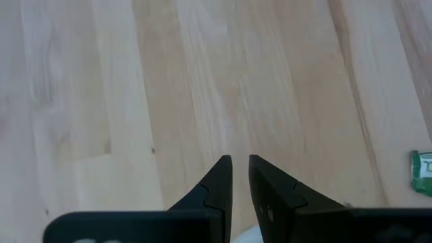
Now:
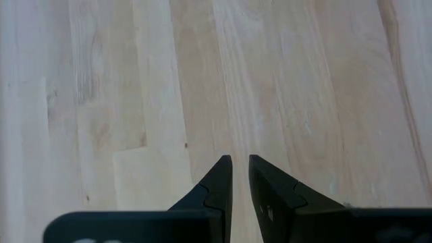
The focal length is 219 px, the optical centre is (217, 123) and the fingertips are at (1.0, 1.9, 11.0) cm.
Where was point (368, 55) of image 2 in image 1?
[324, 59]
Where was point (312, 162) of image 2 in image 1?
[277, 162]
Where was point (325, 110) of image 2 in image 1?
[288, 111]
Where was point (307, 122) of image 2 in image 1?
[271, 123]
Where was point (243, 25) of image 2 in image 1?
[207, 28]
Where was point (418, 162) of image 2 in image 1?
[369, 158]
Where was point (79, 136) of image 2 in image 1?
[36, 142]
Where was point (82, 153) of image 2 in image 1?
[39, 161]
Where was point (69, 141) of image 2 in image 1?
[24, 149]
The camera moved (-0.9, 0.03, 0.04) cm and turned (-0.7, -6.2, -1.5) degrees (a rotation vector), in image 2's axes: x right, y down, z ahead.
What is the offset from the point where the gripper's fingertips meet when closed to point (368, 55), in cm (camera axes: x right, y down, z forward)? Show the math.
In image 1: (324, 59)
Lens distortion: small
Without the rotation = (324, 59) rotated by (0.7, 6.2, 1.5) degrees = (357, 55)
Parallax in x = 357 - 368 = -11 px
Pixels from centre = 357 - 217 = 140 px
Depth = (focal length * move right - pixels from centre * move ahead) / parallax = (219 * (-0.9) - 140 * 0.04) / (-11) = (-197.1 - 5.6) / (-11) = -202.7 / (-11) = 18.4 cm
Right of the camera ~ 12.8 cm
Down from the camera ~ -5.8 cm
Offset = (right, down, depth) - fingertips = (12.8, -5.8, 18.4) - (1.0, 1.9, 11.0) = (11.8, -7.7, 7.4) cm
Would the fingertips close on that exact spot? no
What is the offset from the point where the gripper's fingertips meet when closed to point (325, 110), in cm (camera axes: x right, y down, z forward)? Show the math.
In image 1: (288, 111)
Lens distortion: small
Without the rotation = (288, 111) rotated by (0.7, 6.2, 1.5) degrees = (316, 110)
Parallax in x = 316 - 325 = -9 px, too small to triangulate
Estimated depth ~ 18.7 cm
Right of the camera = (x - centre x) * depth / focal length = (325 - 217) * 18.7 / 219 = 9.2 cm
Down from the camera = (y - centre y) * depth / focal length = (110 - 123) * 18.7 / 219 = -1.1 cm
Offset = (right, down, depth) - fingertips = (9.2, -1.1, 18.7) - (1.0, 1.9, 11.0) = (8.2, -3.0, 7.7) cm
Would the fingertips close on that exact spot? no
